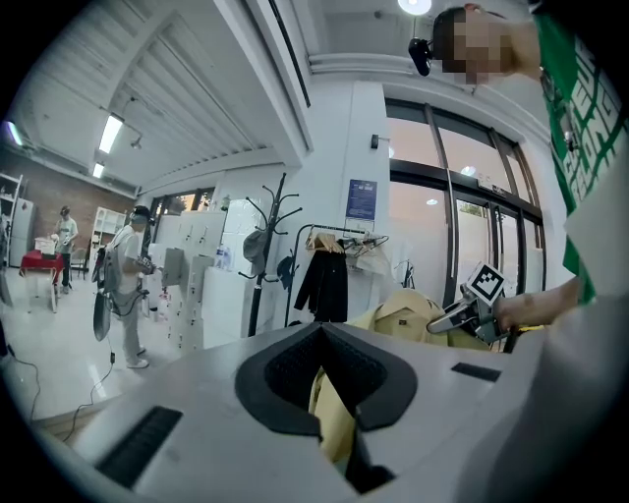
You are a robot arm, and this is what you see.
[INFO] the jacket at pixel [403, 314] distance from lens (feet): 1.0
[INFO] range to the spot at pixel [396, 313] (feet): 1.1
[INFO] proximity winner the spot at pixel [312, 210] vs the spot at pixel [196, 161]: spot at pixel [312, 210]
